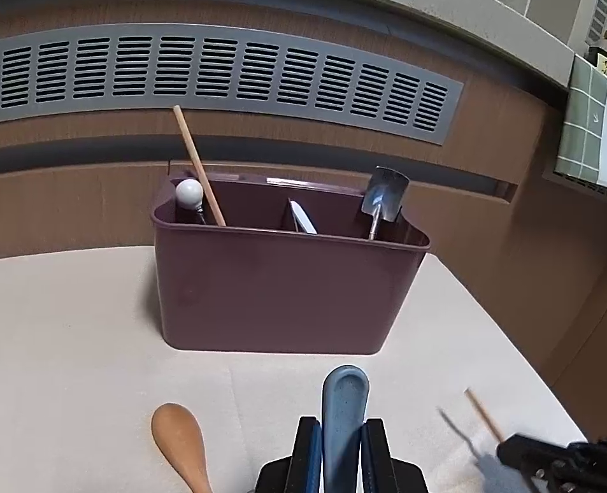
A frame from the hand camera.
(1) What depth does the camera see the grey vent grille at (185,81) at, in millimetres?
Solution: The camera is 318 mm from the grey vent grille at (185,81).
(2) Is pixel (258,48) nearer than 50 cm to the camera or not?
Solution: yes
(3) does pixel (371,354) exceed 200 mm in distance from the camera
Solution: yes
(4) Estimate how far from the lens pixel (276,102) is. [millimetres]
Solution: Approximately 353 mm.
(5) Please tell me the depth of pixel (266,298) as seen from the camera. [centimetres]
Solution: The depth is 26 cm.
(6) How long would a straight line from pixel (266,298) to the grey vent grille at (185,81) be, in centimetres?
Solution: Just about 21 cm.
